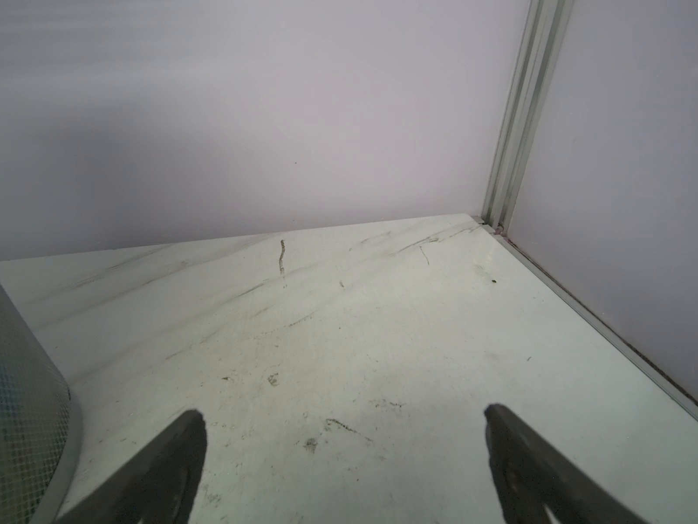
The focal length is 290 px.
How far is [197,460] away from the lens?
92 millimetres

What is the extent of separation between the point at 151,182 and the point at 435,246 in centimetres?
37.0

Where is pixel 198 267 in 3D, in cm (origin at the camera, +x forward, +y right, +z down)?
(34.5, -17.9, 0.6)

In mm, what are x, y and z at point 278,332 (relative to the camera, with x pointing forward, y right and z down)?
(267, -64, 59)

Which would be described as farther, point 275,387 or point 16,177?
point 16,177

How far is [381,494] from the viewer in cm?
17.1

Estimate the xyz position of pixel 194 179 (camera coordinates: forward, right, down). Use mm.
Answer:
(374, -201, -101)

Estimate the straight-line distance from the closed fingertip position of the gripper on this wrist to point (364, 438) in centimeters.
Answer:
11.7

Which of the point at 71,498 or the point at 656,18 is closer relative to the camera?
the point at 71,498

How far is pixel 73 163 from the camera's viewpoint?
0.340 metres

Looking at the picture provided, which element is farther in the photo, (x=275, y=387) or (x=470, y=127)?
(x=470, y=127)

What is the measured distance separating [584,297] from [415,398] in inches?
10.75

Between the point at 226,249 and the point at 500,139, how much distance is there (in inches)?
15.89

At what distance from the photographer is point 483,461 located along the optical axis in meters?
0.185

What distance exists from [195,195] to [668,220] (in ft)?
1.650

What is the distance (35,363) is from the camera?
0.567 feet

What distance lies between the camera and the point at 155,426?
0.200m

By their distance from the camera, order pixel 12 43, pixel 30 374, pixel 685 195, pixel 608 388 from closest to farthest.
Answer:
pixel 30 374 < pixel 608 388 < pixel 685 195 < pixel 12 43

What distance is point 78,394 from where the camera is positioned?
0.717ft

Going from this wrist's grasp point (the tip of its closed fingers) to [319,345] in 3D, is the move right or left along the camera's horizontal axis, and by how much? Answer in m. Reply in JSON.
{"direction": "left", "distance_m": 0.022}

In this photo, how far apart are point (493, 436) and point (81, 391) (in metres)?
0.282

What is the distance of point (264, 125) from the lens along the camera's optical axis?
35.6 centimetres

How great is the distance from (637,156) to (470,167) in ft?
0.605

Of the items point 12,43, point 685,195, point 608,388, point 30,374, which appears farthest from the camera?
point 12,43

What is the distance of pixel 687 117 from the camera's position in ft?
0.801

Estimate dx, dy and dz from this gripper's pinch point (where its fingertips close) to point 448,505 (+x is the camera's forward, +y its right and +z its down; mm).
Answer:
(72, 59, 78)

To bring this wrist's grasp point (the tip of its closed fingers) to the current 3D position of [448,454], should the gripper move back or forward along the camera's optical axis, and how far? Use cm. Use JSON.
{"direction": "forward", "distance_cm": 9.2}
